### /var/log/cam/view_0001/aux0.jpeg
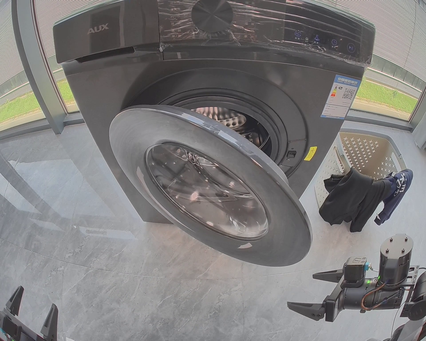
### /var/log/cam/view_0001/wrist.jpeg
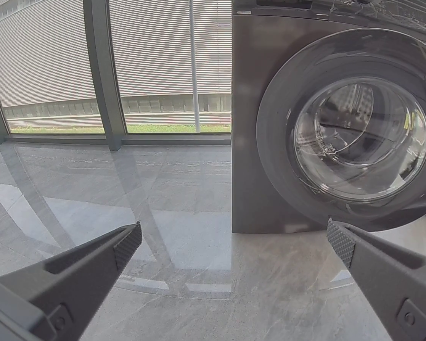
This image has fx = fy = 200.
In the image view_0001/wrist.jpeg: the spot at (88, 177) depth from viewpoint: 107.3 centimetres.
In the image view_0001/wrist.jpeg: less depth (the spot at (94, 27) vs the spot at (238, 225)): The spot at (238, 225).
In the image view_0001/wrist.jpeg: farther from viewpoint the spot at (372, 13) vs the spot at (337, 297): The spot at (337, 297).
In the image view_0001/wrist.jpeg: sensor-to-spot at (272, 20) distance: 31.9 centimetres.
